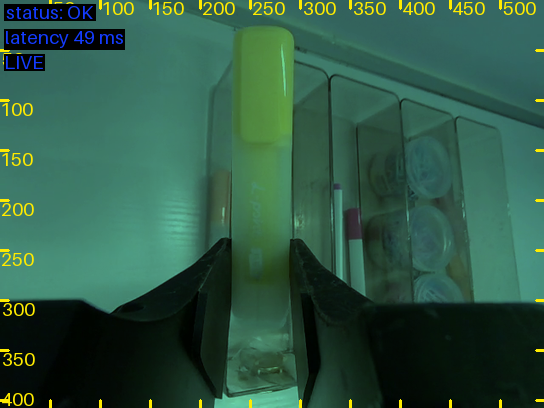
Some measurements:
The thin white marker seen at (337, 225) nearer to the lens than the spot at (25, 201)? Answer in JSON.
{"estimate": false}
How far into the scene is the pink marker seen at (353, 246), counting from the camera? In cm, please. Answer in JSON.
{"estimate_cm": 30.9}
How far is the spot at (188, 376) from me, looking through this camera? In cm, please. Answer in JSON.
{"estimate_cm": 7.0}
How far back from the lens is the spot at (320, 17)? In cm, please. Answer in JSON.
{"estimate_cm": 34.0}
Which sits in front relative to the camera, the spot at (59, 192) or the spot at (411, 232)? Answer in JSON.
{"estimate": "spot at (59, 192)"}
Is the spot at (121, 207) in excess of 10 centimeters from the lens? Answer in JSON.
{"estimate": true}
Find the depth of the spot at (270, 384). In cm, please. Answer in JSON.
{"estimate_cm": 20.7}
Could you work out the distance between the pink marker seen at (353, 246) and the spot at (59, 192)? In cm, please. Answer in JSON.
{"estimate_cm": 23.8}
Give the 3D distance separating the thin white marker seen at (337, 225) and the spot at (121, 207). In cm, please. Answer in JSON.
{"estimate_cm": 18.2}
